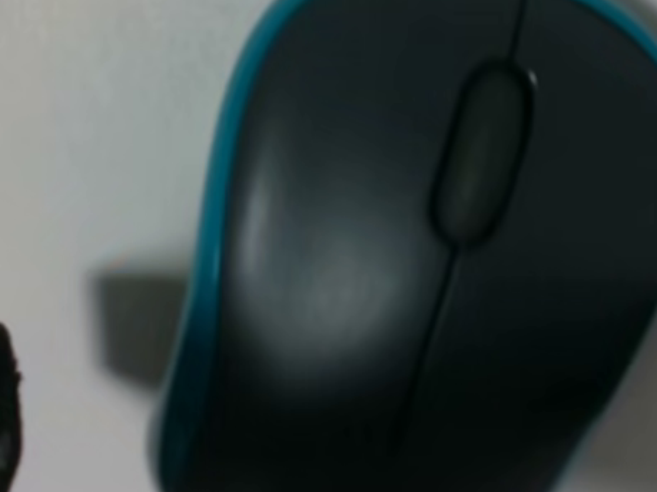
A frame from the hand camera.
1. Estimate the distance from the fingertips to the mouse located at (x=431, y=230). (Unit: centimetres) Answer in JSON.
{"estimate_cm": 3.5}
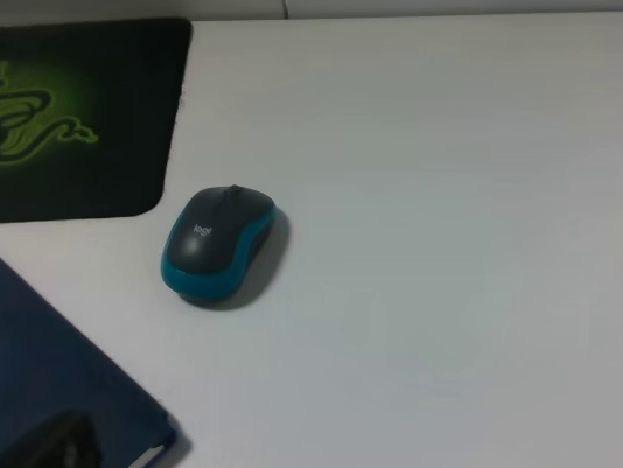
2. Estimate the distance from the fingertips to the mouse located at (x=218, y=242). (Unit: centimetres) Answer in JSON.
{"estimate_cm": 32.6}
